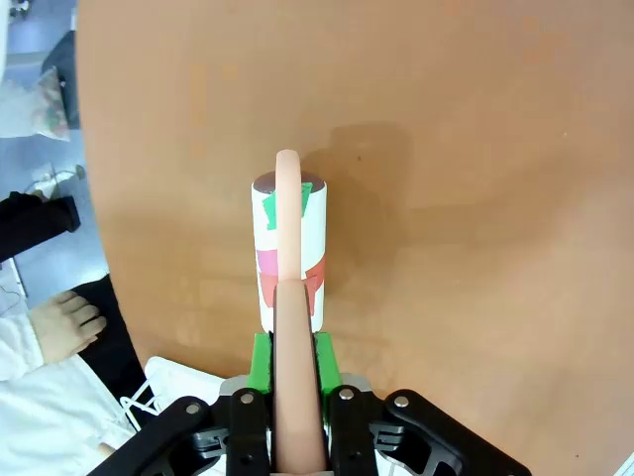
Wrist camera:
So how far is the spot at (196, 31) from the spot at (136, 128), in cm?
About 11.1 cm apart.
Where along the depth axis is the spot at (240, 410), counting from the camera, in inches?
3.7 in or so.
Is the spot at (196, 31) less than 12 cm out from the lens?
No
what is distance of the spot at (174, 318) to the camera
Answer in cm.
Depth: 38.5 cm.
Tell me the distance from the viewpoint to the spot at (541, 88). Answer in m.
The camera is 0.168 m from the spot at (541, 88).
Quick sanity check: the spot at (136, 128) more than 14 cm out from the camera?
Yes
